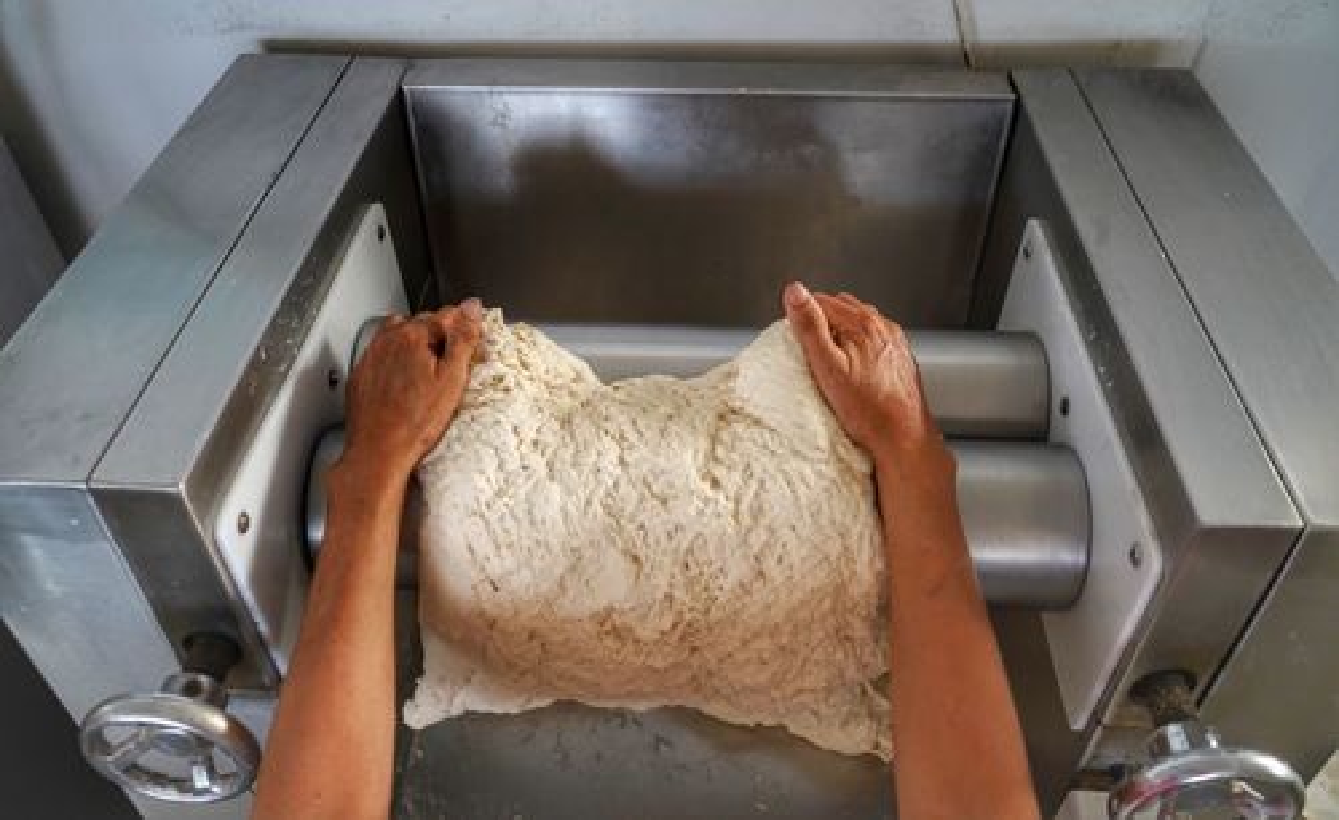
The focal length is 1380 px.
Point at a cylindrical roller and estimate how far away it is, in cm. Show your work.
Pixel: (992, 515)
Edges: (306, 505), (1083, 526)
Size in pixels = √((1083 − 306)² + (526 − 505)²) = 777 px
Real size ≈ 50.3 cm
Depth = focal length × real size ÷ size in pixels = 1380 × 50.3 ÷ 777 = 89.3 cm
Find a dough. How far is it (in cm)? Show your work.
Pixel: (652, 548)
Edges: (427, 499), (882, 596)
Size in pixels = √((882 − 427)² + (596 − 499)²) = 465 px
Real size ≈ 29.8 cm
Depth = focal length × real size ÷ size in pixels = 1380 × 29.8 ÷ 465 = 88.4 cm
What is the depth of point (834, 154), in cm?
114.1
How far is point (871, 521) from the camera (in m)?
0.879
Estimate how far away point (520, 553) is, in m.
0.871
